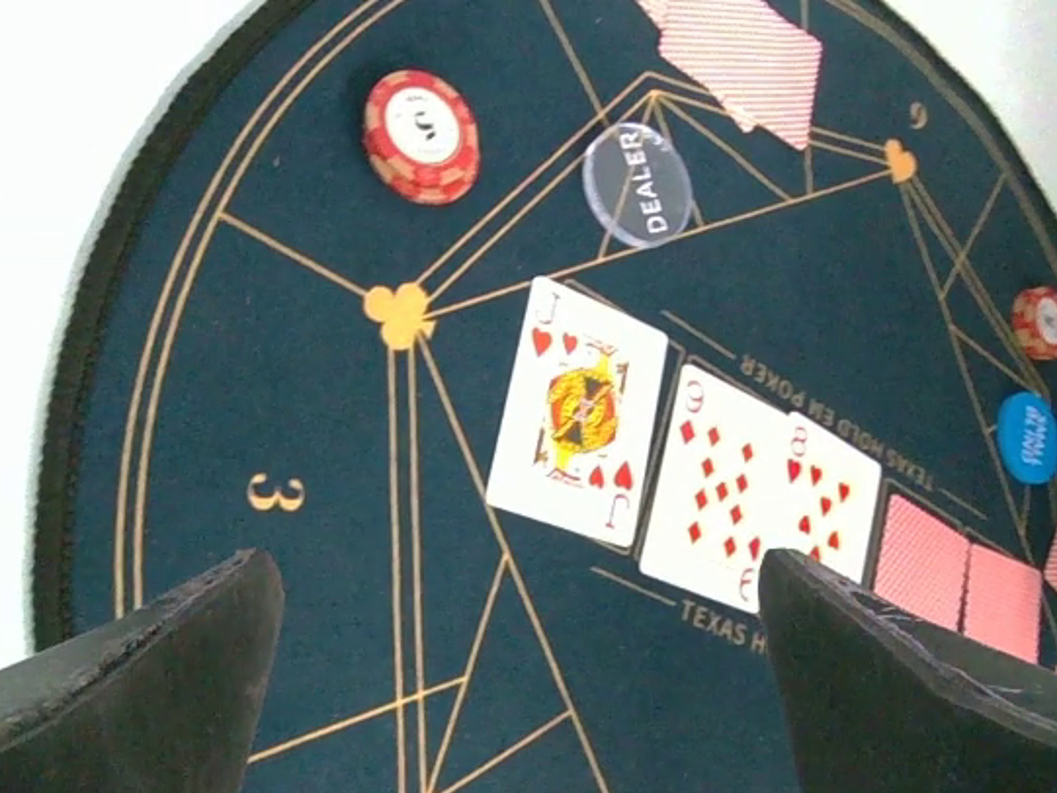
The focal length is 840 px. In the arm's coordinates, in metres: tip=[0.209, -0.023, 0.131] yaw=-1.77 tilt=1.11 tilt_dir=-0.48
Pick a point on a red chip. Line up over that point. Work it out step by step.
Red chip: pixel (417, 116)
Spot straight below the gripper: (317, 582)
Offset right in the picture ≈ 0.026 m
Offset up in the picture ≈ 0.156 m
Picture right, in the arm's axes = (cos(yaw), sin(yaw)) = (cos(-1.77), sin(-1.77)) = (-0.198, -0.980)
Picture up, in the arm's axes = (-sin(yaw), cos(yaw)) = (0.980, -0.198)
Move = offset right × picture right + offset up × picture up = 0.026 × (-0.198, -0.980) + 0.156 × (0.980, -0.198) = (0.148, -0.056) m
Goal = tip + move = (0.209, -0.023) + (0.148, -0.056) = (0.357, -0.079) m
Distance to move = √(0.148² + (-0.056)²) = 0.158 m
Lined up to begin with (within 0.02 m)? 0.158 ≥ 0.02, so no
